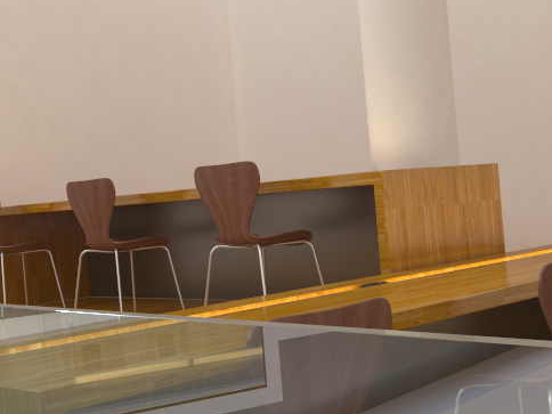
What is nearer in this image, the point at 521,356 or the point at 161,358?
the point at 521,356

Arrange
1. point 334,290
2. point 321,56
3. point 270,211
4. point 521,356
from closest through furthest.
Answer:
point 521,356 → point 334,290 → point 270,211 → point 321,56

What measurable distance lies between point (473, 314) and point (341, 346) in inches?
118

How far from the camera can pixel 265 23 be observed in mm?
7805

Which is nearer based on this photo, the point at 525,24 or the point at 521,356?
the point at 521,356

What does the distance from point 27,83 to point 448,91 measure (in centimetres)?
328

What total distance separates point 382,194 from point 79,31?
13.2 ft

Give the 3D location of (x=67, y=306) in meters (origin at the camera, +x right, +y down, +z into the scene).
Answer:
(-1.22, 0.58, 6.02)

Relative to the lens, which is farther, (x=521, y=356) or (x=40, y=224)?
(x=40, y=224)

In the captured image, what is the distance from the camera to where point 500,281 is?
10.1 feet

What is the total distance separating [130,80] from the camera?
7.44 meters

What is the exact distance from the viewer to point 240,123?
8.09 metres

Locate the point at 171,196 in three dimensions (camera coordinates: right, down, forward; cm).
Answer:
(-48, -5, 466)

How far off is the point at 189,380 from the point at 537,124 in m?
5.13

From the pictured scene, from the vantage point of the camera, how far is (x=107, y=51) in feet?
24.0

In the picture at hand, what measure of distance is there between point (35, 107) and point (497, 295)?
471 cm

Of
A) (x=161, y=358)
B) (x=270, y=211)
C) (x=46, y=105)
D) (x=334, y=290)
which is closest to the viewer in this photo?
(x=161, y=358)

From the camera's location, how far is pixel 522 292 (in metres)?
2.95

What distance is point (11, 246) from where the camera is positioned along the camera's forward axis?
553 centimetres

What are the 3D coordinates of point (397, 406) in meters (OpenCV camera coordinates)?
(0.12, 0.20, 1.04)

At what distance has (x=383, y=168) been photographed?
475 cm

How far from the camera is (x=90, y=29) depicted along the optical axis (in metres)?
7.22

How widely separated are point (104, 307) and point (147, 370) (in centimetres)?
443
